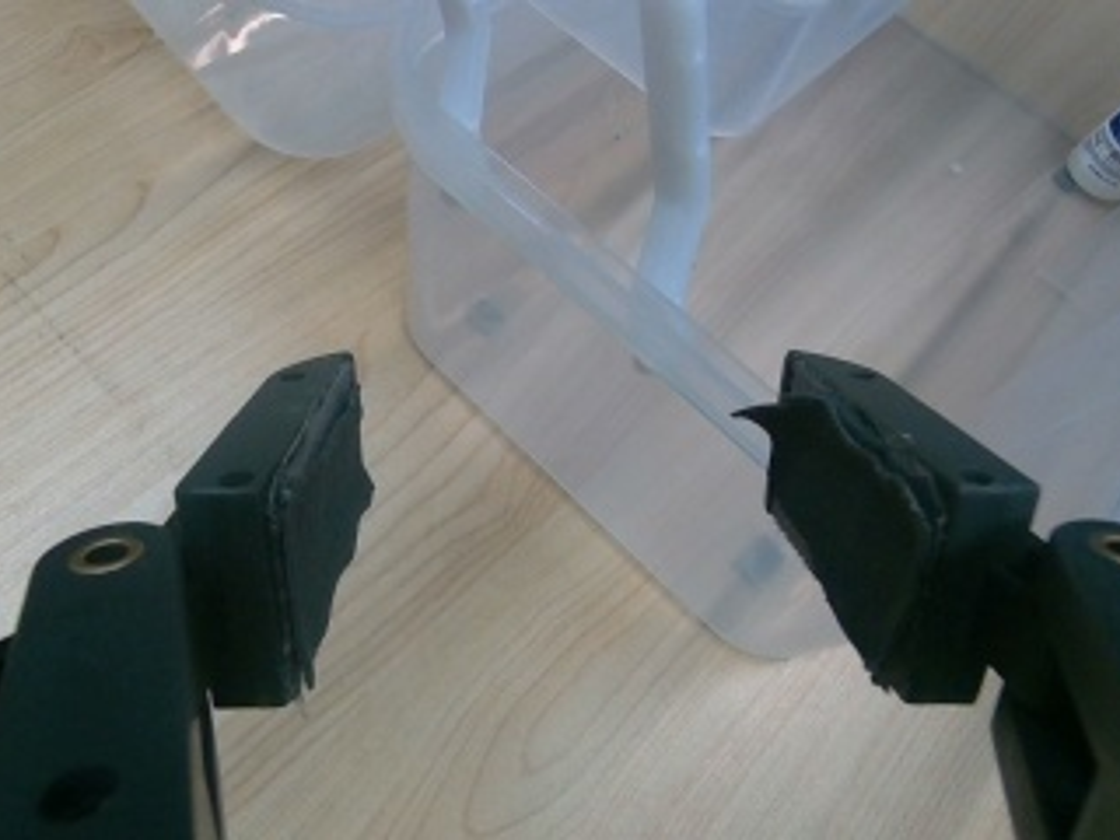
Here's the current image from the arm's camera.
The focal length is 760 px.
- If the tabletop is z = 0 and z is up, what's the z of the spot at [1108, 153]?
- around 2.4 centimeters
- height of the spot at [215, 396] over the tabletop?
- around 0.0 centimeters
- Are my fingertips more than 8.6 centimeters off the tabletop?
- yes
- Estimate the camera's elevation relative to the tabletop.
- around 22.1 centimeters
